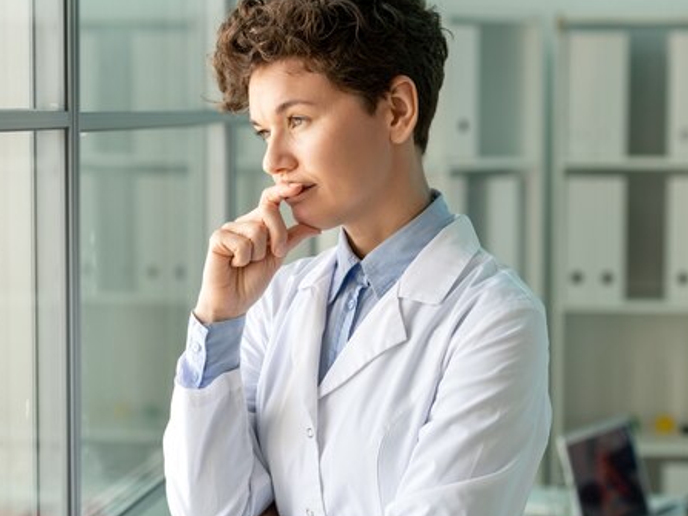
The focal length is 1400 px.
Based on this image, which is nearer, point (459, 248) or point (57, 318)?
point (459, 248)

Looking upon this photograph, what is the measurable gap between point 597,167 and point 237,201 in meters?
1.89

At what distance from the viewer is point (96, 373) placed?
2.30 meters

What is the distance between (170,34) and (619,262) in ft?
7.51

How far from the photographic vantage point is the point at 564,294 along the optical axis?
14.9 feet

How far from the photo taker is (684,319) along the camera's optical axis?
473cm

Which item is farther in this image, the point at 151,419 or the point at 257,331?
the point at 151,419

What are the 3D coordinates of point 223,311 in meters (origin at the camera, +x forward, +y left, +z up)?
(1.53, 0.13, -0.06)

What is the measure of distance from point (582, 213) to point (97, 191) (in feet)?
8.28

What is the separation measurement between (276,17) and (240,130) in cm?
161

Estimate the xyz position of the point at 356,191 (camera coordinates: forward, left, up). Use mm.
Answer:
(1458, -13, 69)

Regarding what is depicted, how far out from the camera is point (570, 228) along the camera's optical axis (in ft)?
14.9

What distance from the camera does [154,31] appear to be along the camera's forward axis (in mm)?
2536

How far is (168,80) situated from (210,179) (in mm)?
333

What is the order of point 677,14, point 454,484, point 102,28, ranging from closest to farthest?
point 454,484, point 102,28, point 677,14

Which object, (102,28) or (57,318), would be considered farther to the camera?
(102,28)

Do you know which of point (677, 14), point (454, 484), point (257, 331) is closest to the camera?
point (454, 484)

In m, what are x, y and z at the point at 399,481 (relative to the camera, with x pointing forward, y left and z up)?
(1.48, -0.06, -0.24)

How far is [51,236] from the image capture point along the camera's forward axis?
6.10 ft

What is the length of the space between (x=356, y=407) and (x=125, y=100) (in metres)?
1.01

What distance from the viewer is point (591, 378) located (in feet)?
15.7

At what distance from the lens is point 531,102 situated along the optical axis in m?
4.55

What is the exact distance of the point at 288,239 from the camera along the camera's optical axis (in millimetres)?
1552
